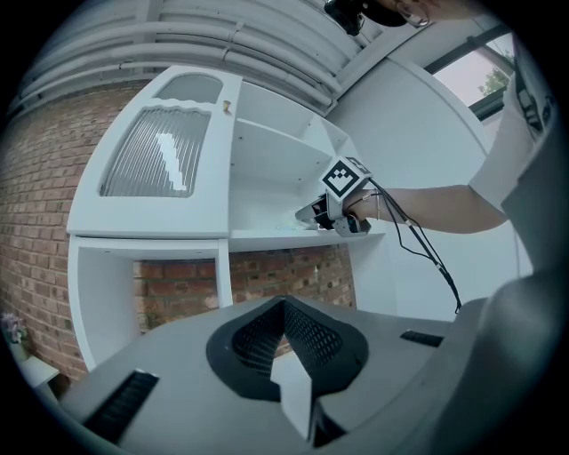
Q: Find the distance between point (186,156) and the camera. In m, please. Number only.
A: 0.203
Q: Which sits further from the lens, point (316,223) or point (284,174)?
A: point (284,174)
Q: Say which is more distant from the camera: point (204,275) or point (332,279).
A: point (332,279)
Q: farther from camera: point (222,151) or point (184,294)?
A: point (184,294)
